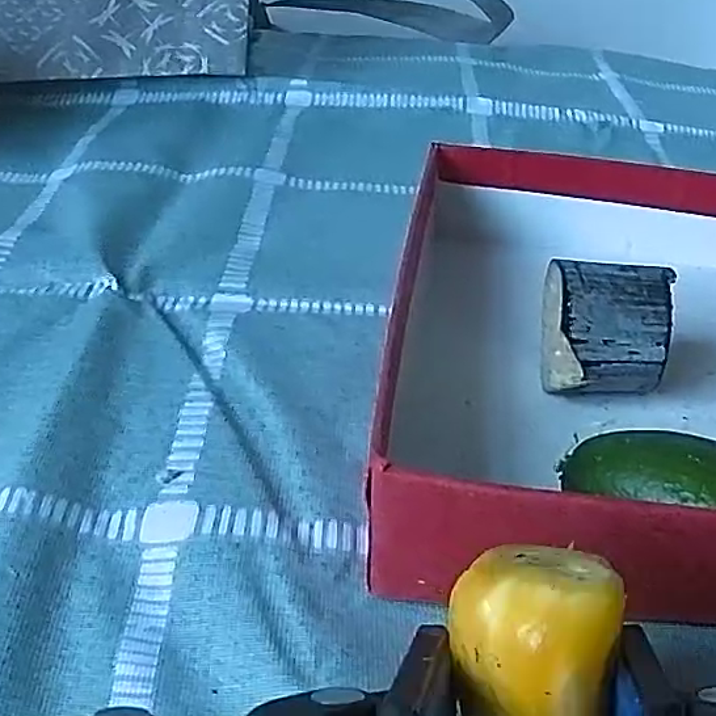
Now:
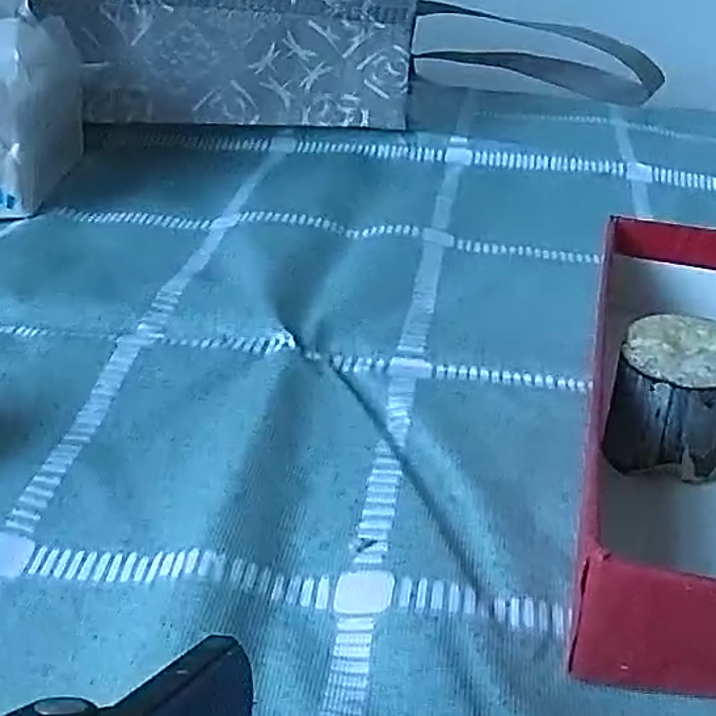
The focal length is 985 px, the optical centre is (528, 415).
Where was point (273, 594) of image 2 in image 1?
[82, 528]
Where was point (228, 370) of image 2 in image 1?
[53, 316]
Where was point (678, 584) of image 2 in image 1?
[468, 492]
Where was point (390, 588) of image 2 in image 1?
[194, 516]
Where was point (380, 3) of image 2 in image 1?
out of view
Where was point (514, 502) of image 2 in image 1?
[325, 428]
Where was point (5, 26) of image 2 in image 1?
out of view
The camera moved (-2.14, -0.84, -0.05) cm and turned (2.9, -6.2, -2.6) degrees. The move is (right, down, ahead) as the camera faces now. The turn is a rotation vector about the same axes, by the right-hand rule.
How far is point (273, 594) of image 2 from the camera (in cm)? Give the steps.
Match in image 1: (82, 528)
Lens distortion: too large to triangulate
Depth ≈ 21.0 cm
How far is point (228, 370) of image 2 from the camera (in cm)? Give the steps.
Match in image 1: (53, 316)
Lens distortion: too large to triangulate
Depth ≈ 28.5 cm
